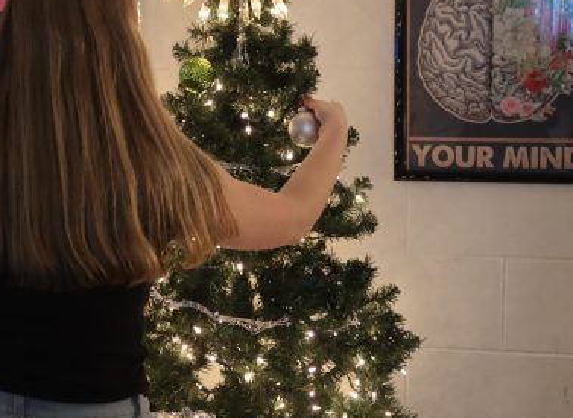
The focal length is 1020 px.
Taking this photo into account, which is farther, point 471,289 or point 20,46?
point 471,289

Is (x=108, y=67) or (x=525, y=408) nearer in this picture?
(x=108, y=67)

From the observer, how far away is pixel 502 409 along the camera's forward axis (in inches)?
106

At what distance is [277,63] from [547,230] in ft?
3.07

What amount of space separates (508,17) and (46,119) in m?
1.61

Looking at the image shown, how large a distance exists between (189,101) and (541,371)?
121 cm

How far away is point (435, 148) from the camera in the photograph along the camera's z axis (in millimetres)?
2640

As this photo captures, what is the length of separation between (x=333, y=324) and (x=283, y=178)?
1.03 ft

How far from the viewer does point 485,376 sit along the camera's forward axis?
2.69m

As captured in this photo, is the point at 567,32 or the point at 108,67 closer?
the point at 108,67

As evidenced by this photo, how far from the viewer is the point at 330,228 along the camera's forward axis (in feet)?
6.91

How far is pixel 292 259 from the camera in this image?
213cm

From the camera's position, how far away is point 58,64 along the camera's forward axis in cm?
129

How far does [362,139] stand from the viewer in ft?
8.79

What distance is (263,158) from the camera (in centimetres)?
207

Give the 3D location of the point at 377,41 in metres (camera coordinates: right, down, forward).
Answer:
(0.24, -0.44, 2.65)

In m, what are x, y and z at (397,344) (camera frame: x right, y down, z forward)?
(0.23, 0.28, 2.13)

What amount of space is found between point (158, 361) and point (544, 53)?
123 centimetres

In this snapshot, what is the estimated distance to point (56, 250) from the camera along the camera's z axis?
126 centimetres

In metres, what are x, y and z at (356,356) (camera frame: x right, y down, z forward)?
(0.14, 0.30, 2.11)

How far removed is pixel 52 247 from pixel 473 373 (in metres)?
1.67
